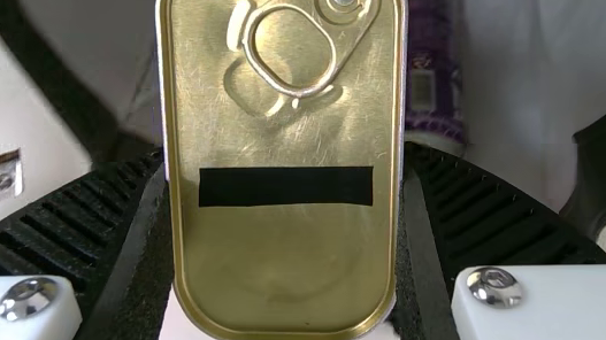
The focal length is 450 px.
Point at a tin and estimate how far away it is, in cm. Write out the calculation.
Pixel: (285, 259)
Endpoints: (165, 136), (401, 136)
Size in the image = 401 − 165 = 236 px
Actual size ≈ 5.1 cm
Depth = focal length × actual size ÷ size in the image = 450 × 5.1 ÷ 236 = 9.7 cm
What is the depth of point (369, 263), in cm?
10.3
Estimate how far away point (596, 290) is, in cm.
6.3
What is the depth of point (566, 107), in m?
0.299
